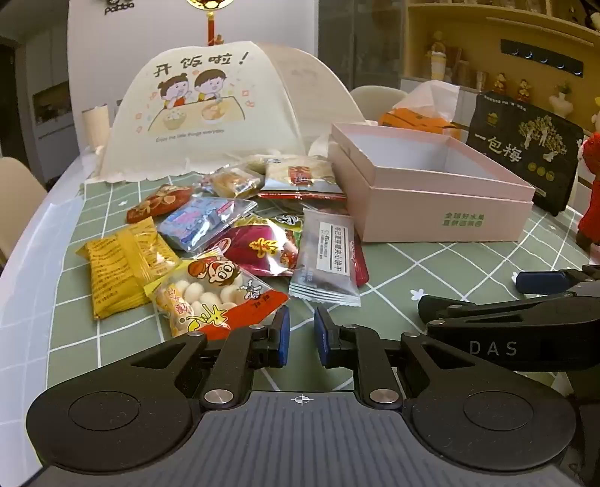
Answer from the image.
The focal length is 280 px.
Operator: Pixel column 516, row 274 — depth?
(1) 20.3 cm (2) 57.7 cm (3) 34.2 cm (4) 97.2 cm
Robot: (1)
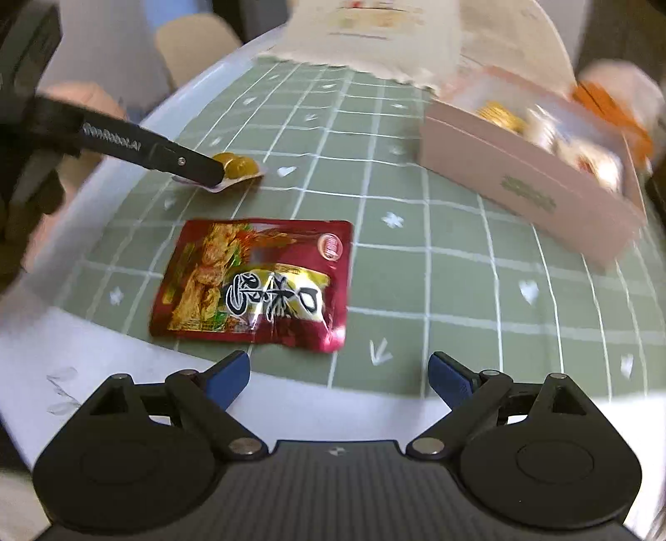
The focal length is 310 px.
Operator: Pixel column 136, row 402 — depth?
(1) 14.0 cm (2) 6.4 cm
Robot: (2)
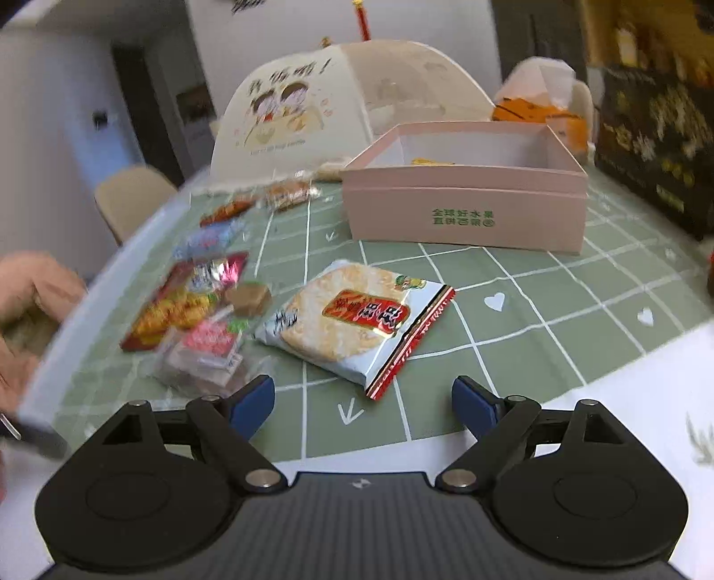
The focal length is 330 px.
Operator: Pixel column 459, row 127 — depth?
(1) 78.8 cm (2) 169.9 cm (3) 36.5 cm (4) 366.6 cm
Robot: (3)
